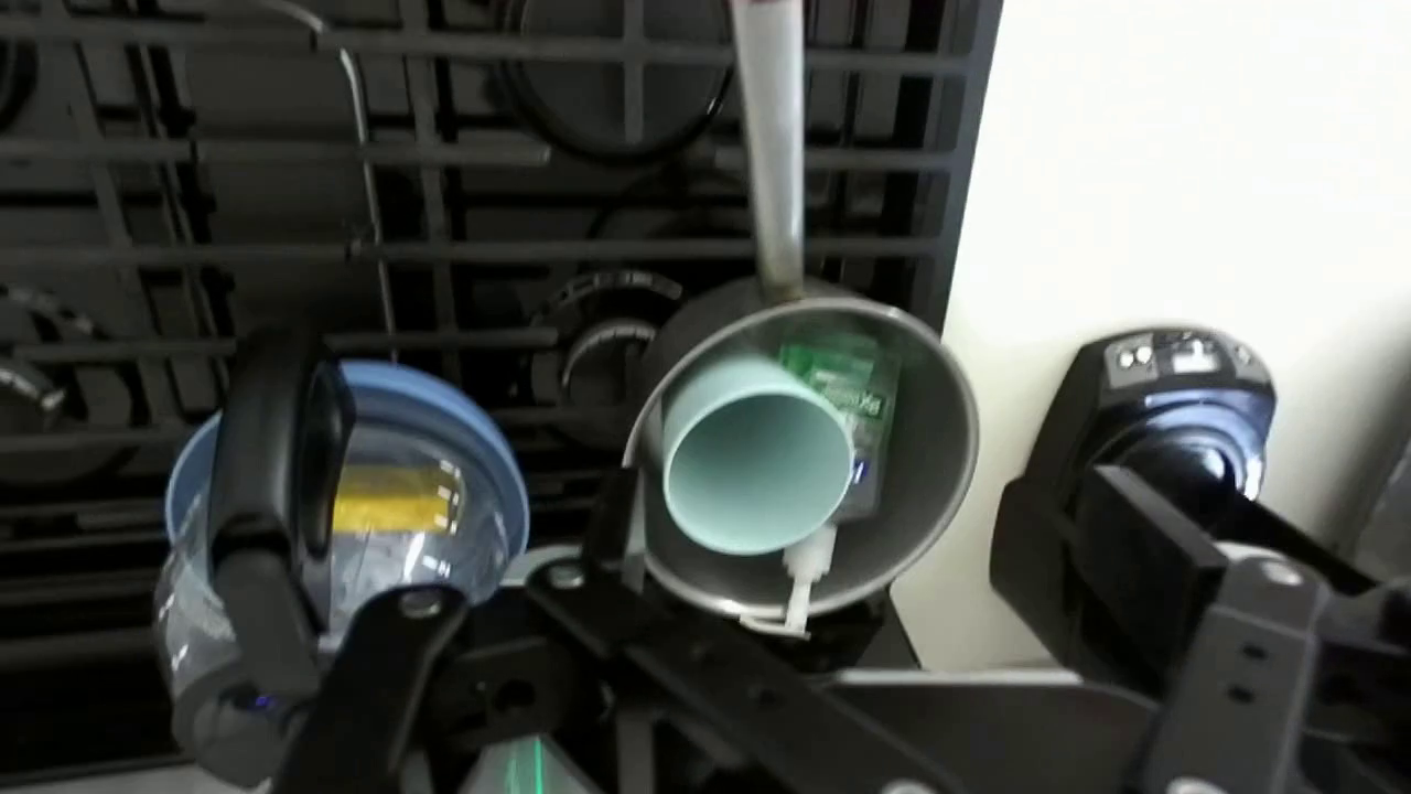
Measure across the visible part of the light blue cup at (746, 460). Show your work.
Real size ≈ 9.8 cm
Endpoints: (667, 396), (823, 522)
Size in the image = √((823 - 667)² + (522 - 396)²) = 201 px
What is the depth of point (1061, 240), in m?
0.527
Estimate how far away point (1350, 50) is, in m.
0.503
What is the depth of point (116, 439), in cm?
44.1
